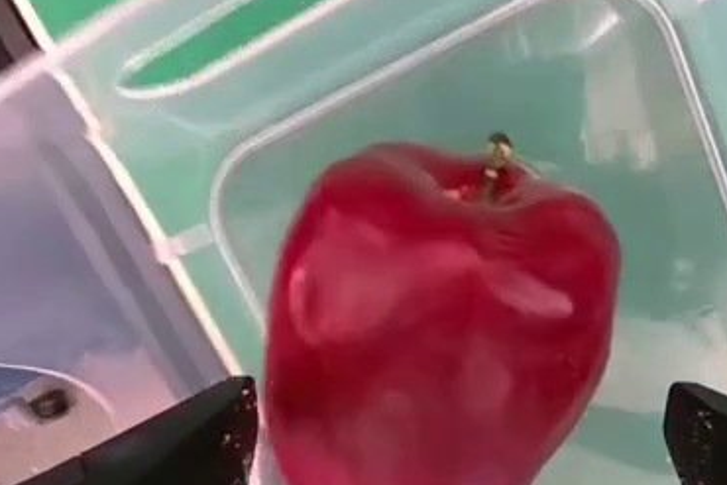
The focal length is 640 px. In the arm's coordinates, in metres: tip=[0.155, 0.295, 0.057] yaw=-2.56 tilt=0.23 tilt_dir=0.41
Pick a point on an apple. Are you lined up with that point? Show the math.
Apple: at (439, 342)
Spot straight below the gripper: (469, 410)
Gap right in the image ≈ -0.004 m
Gap up in the image ≈ 0.016 m
Image right, in the arm's axes = (cos(yaw), sin(yaw)) = (cos(-2.56), sin(-2.56)) = (-0.836, -0.549)
Image up, in the arm's axes = (-sin(yaw), cos(yaw)) = (0.549, -0.836)
Move = gap right × image right + gap up × image up = -0.004 × (-0.836, -0.549) + 0.016 × (0.549, -0.836) = (0.012, -0.011) m
New position = tip + move = (0.155, 0.295) + (0.012, -0.011) = (0.167, 0.284) m
Distance to move = √(0.012² + (-0.011)²) = 0.016 m
Lined up (within 0.02 m)? 0.016 < 0.02, so yes
